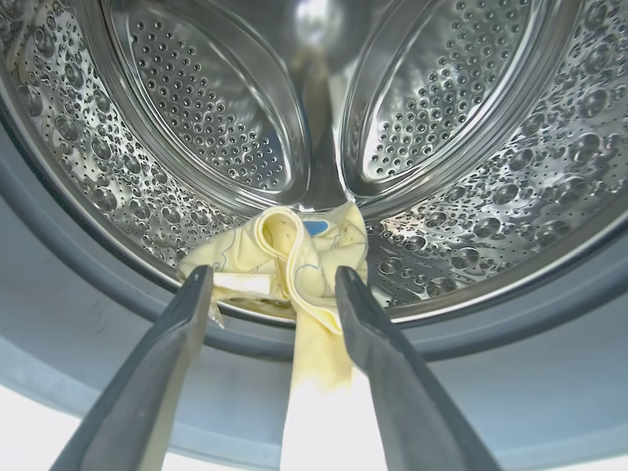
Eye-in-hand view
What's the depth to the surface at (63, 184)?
176mm
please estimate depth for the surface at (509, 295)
188mm
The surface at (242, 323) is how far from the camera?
193mm
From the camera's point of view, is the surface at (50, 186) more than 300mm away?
no
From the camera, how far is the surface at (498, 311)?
187mm
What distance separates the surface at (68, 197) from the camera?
177mm
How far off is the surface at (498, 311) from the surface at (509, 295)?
11mm
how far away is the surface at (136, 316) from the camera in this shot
178mm
